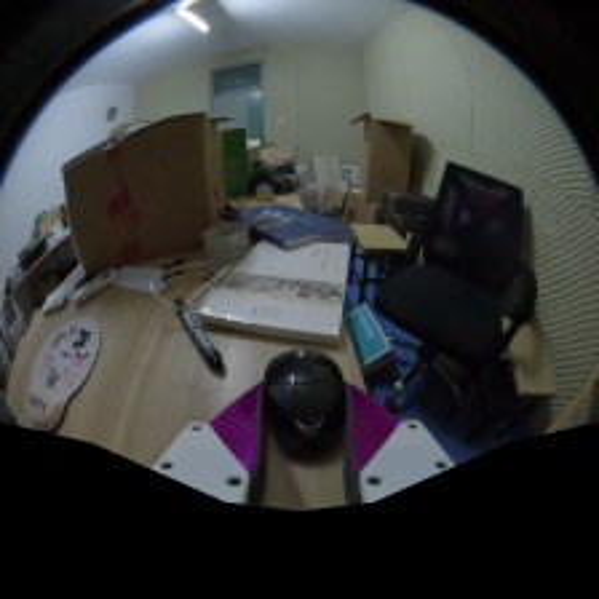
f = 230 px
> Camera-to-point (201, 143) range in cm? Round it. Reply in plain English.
It's 36 centimeters away.
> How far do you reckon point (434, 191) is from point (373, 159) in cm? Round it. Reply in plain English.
Approximately 56 centimeters.
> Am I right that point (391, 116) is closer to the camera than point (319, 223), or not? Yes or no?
No
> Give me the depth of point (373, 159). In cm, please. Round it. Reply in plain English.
Somewhere near 159 centimeters.
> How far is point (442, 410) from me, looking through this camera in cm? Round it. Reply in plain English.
84 centimeters from the camera.
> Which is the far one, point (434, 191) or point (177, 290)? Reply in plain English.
The more distant is point (434, 191).
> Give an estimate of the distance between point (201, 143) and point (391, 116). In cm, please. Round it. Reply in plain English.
Straight line: 170 centimeters.
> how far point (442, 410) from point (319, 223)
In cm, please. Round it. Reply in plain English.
It comes to 98 centimeters.
